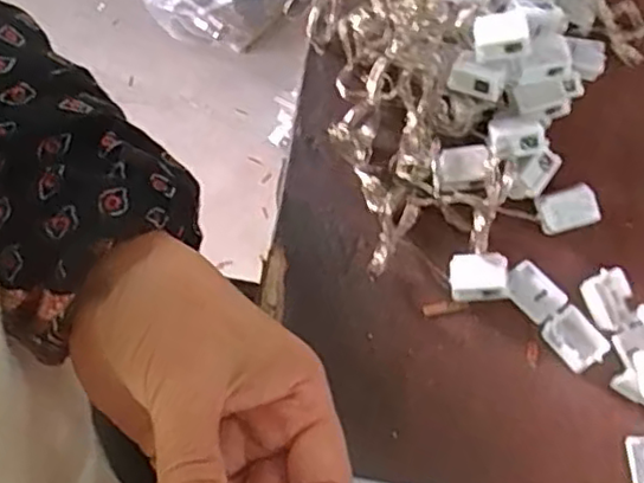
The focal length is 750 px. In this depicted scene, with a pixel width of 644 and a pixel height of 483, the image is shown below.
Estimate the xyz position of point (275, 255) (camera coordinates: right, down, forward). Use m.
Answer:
(-0.023, 0.007, 0.372)

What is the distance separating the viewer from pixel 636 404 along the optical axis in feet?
1.136

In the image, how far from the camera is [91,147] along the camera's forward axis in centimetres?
28.8

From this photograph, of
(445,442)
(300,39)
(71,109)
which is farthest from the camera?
(300,39)

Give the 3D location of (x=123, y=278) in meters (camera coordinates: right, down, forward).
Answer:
(-0.070, 0.013, 0.262)

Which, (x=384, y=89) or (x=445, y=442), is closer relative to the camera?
(x=445, y=442)

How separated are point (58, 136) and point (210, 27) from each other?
1.033 meters

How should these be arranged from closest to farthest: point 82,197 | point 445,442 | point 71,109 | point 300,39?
1. point 82,197
2. point 71,109
3. point 445,442
4. point 300,39

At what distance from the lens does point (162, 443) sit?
0.231m

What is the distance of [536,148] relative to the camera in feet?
1.223

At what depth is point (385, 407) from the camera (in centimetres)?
34.7

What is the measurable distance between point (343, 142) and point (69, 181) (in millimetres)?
158

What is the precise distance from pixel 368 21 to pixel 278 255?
0.425ft

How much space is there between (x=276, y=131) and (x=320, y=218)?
85.3cm

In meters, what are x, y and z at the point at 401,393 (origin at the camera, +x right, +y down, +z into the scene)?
(0.037, 0.071, 0.350)

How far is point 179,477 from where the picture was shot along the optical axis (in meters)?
0.228

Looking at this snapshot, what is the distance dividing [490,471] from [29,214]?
0.740 ft

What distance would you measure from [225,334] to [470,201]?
173mm

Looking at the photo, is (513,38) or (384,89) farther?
(384,89)

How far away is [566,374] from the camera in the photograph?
353mm

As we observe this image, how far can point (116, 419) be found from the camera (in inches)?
10.86

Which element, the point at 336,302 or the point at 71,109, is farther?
the point at 336,302

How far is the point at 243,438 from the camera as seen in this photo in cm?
26.9
